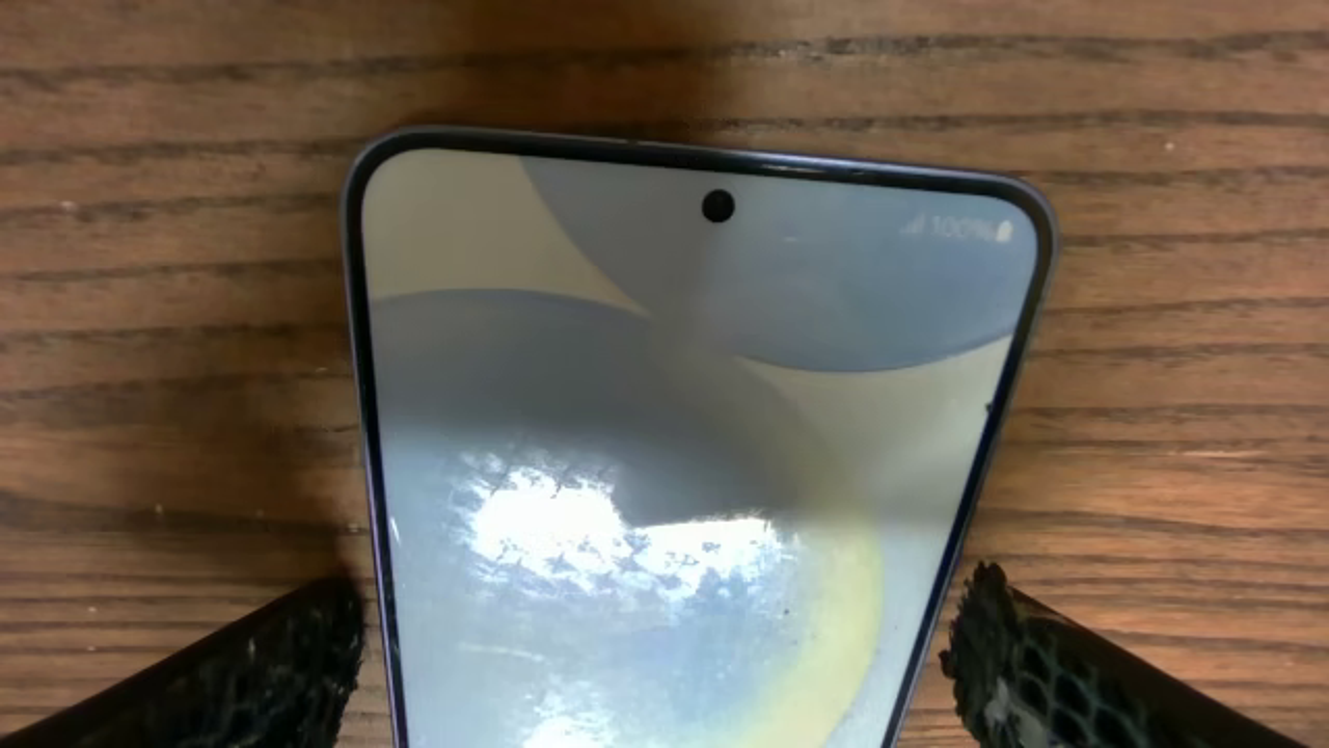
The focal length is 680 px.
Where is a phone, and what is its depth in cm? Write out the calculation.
Location: (690, 339)
Endpoints: (364, 438), (993, 438)
Span in pixels = 993 − 364 = 629 px
Physical span ≈ 8.0 cm
Distance = focal length × physical span / span in pixels = 680 × 8.0 / 629 = 8.6 cm
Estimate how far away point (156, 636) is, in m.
0.094
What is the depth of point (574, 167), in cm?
7.0
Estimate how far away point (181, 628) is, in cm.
9.3
